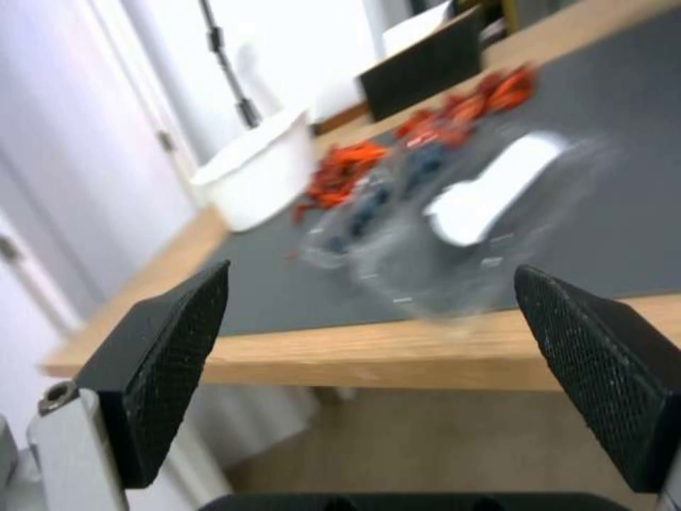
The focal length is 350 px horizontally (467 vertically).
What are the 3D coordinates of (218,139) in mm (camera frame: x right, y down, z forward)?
(-410, -286, 1134)

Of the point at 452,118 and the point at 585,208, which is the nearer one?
the point at 585,208

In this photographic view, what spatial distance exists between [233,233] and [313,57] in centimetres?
43.1

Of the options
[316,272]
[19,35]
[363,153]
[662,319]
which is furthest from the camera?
[19,35]

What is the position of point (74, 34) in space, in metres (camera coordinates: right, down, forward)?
(-0.674, -0.417, 0.859)

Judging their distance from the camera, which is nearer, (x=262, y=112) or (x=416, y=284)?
(x=416, y=284)

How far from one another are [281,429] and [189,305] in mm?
1381

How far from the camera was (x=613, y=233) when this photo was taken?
0.22 m

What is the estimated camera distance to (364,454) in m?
1.14

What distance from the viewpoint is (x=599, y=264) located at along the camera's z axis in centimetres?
20.7

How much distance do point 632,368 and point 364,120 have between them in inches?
30.51

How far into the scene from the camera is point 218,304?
0.11 m

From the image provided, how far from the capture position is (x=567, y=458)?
86.0 centimetres

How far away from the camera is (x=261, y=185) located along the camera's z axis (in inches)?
21.74

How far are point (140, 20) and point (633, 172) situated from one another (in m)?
1.22

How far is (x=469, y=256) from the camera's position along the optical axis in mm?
270

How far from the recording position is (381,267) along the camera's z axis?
31.9cm

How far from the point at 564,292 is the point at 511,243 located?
0.572ft

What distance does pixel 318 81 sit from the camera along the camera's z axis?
88.1cm

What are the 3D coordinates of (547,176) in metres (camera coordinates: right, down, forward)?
(0.176, -0.050, 0.293)

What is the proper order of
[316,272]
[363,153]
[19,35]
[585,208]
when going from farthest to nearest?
[19,35]
[363,153]
[316,272]
[585,208]

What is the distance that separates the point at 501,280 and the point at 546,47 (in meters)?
0.45

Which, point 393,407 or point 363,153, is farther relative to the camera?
point 393,407
